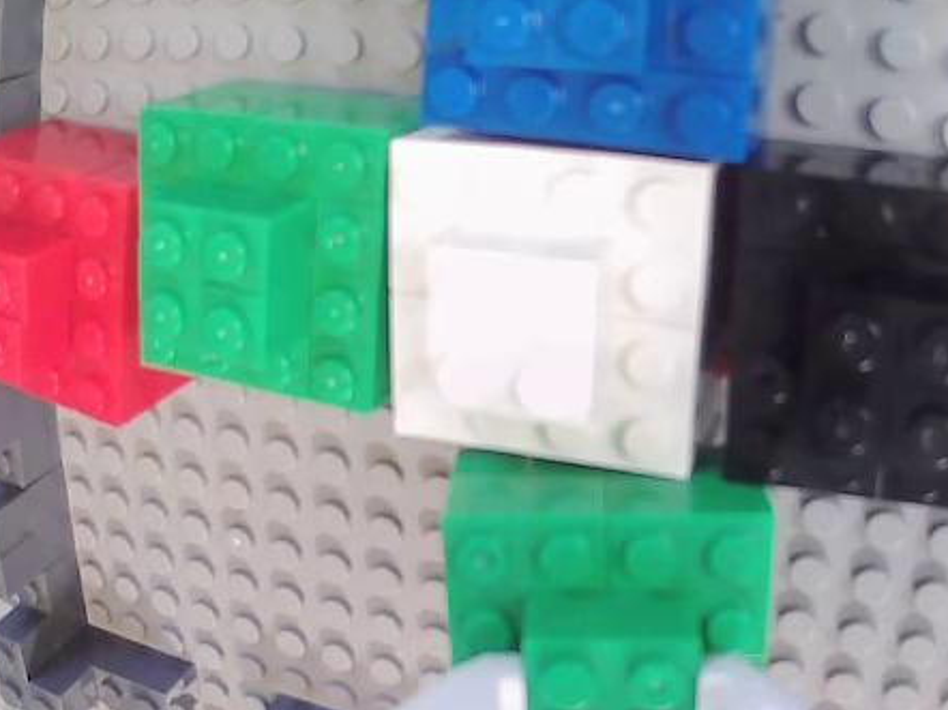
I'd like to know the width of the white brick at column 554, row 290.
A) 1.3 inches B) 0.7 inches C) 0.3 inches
A

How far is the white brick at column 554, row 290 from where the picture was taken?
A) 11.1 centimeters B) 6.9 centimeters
A

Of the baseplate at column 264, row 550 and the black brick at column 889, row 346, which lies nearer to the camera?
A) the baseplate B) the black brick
B

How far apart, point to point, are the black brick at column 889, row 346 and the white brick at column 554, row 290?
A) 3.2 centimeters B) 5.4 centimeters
A

